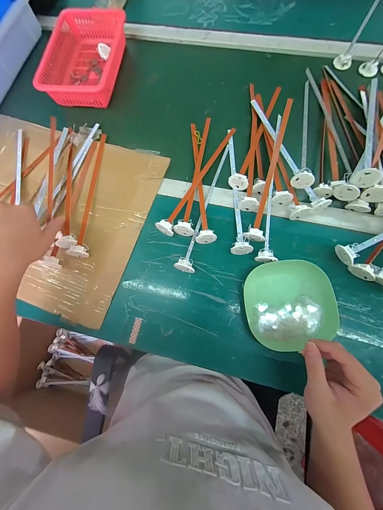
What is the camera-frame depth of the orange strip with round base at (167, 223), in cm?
41.2
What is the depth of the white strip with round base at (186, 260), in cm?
39.7
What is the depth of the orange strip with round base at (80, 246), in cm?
41.6
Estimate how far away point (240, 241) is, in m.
0.385
